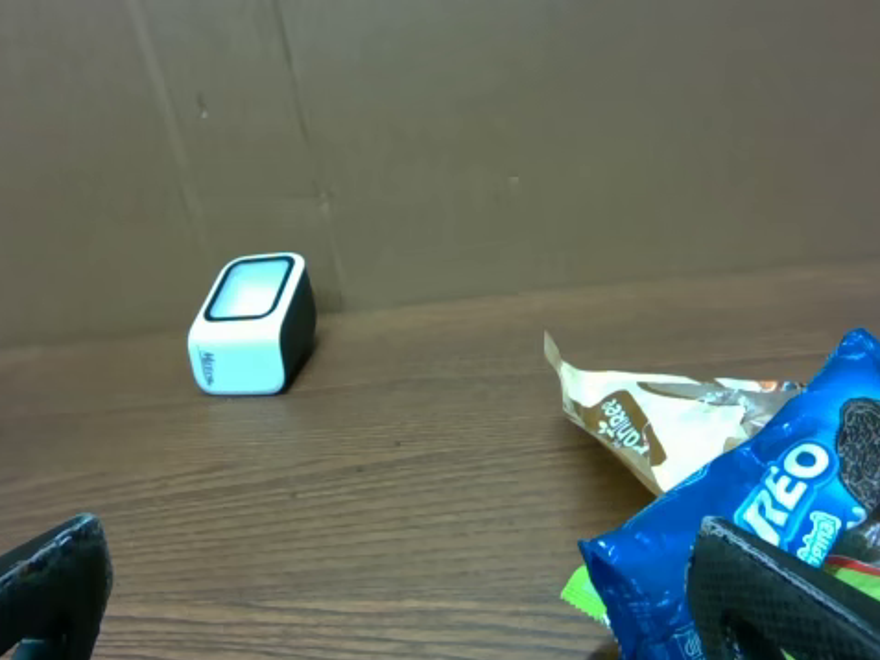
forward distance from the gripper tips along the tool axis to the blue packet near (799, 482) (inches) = 4
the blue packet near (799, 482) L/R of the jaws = right
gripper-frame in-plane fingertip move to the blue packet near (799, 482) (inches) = 6 right, 3 down
